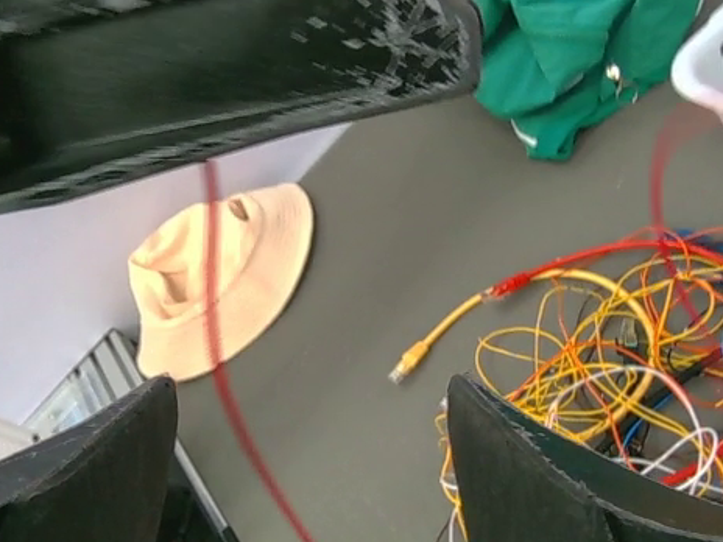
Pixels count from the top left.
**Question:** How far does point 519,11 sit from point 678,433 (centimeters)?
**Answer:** 36.2 centimeters

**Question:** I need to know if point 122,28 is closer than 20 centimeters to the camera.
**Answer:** yes

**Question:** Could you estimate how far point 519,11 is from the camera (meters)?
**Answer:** 0.539 meters

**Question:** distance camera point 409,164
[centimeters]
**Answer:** 69.1 centimeters

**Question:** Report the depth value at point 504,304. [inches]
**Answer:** 21.2 inches

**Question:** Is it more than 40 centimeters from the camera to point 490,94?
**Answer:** yes

